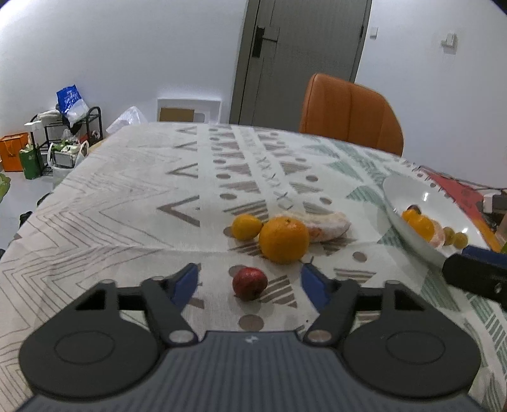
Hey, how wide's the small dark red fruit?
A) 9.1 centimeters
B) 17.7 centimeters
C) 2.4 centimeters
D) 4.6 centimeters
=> C
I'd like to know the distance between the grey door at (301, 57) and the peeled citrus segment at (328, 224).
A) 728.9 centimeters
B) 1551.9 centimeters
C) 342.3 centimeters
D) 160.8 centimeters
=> D
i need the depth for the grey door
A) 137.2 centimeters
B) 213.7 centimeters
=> A
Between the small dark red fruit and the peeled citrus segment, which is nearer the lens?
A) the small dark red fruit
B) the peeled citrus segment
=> A
